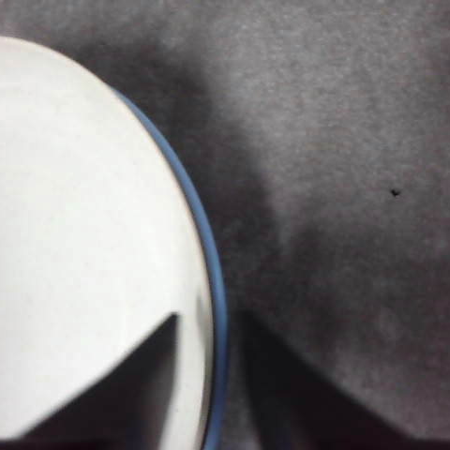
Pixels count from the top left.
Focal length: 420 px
the white plate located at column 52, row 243 lateral side vs the fingertips: left
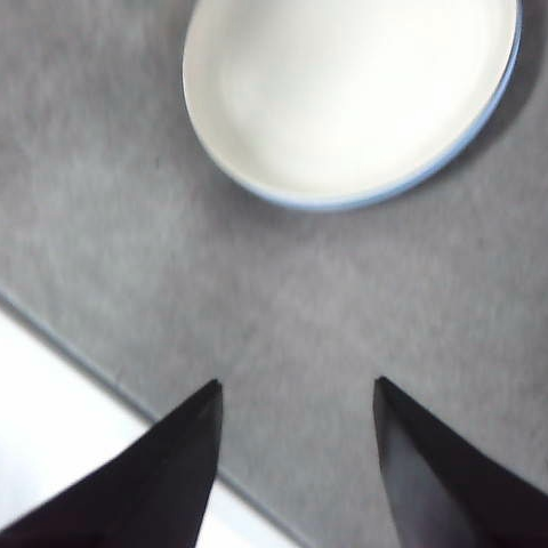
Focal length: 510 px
the white plate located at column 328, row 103 lateral side vs the fingertips: right
